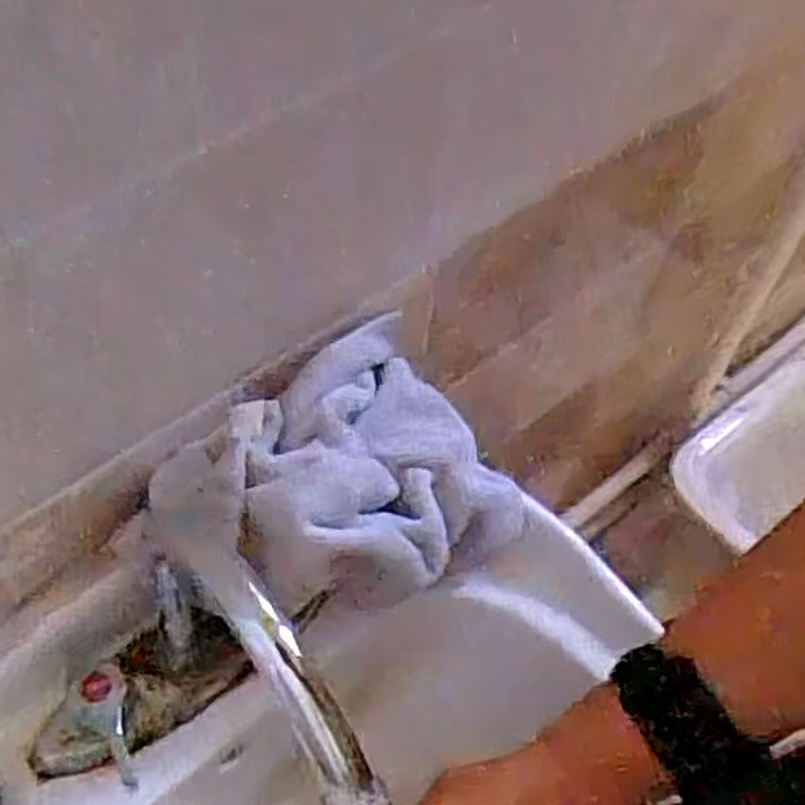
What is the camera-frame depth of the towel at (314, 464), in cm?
49.8
